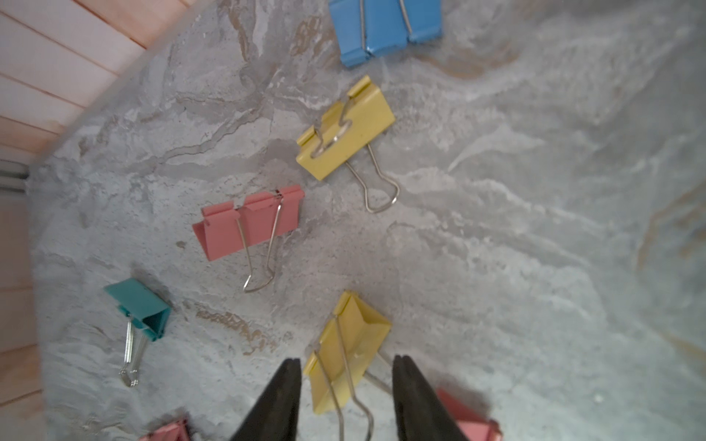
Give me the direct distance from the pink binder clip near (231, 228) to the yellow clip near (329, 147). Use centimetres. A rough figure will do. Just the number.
6
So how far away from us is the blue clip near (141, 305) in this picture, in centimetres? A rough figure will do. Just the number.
18
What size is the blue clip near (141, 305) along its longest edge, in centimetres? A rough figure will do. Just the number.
5
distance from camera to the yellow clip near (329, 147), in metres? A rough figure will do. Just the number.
0.12
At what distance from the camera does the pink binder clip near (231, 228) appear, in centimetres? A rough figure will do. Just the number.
12
